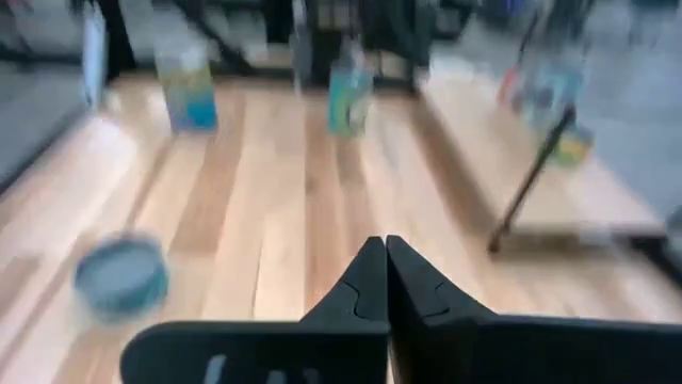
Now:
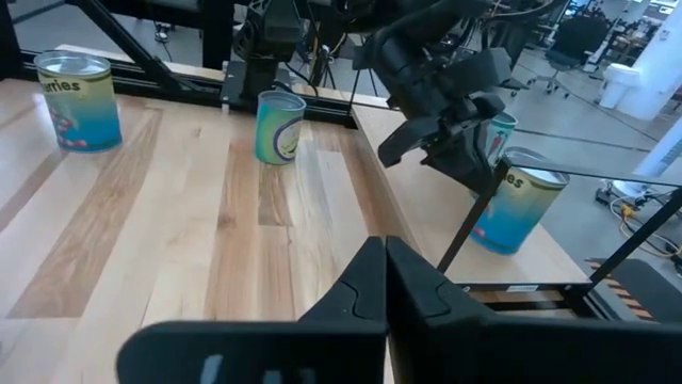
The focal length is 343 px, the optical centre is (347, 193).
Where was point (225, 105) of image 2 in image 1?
[297, 86]
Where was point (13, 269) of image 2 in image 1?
[162, 224]
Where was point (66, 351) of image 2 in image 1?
[210, 282]
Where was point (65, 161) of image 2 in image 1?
[178, 142]
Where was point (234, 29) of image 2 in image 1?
[295, 12]
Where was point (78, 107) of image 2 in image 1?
[186, 95]
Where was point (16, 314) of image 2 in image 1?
[171, 255]
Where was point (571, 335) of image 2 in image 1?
on the gripper
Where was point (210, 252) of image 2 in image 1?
[303, 210]
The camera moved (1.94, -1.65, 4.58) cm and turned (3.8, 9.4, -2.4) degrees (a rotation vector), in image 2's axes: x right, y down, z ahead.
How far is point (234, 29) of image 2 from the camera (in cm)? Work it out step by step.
In image 1: (295, 12)
Lens distortion: small
With the camera's turn undone = (295, 12) rotated by (-3.8, -9.4, 2.4) degrees = (246, 31)
Disparity in x = 246 - 234 = 12 px
Pixels from centre = 246 - 347 = -101 px
Depth = (focal length * move right - pixels from centre * move ahead) / disparity = (343 * 1.94 - (-101) * 4.58) / 12 = (665.42 - (-462.58)) / 12 = 1128 / 12 = 94.0 cm
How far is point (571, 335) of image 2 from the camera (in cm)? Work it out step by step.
In image 1: it moves with the camera, so can't triangulate
Depth: about 3.4 cm
